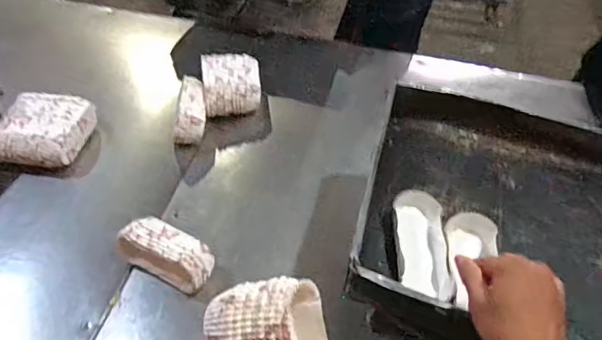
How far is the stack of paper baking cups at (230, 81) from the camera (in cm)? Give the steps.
Endpoints: (228, 53), (228, 115)
Actual size ≈ 13.0 cm
Size in pixels = 115 − 53 = 62 px
Focal length ≈ 490 px
Distance = focal length × actual size ÷ size in pixels = 490 × 13.0 ÷ 62 = 102.7 cm
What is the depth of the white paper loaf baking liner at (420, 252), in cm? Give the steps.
Endpoints: (411, 189), (429, 296)
Actual size ≈ 13.7 cm
Size in pixels = √((429 − 411)² + (296 − 189)²) = 109 px
Distance = focal length × actual size ÷ size in pixels = 490 × 13.7 ÷ 109 = 61.6 cm
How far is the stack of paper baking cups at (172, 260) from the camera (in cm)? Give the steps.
Endpoints: (121, 229), (209, 277)
Actual size ≈ 15.2 cm
Size in pixels = √((209 − 121)² + (277 − 229)²) = 100 px
Distance = focal length × actual size ÷ size in pixels = 490 × 15.2 ÷ 100 = 74.5 cm
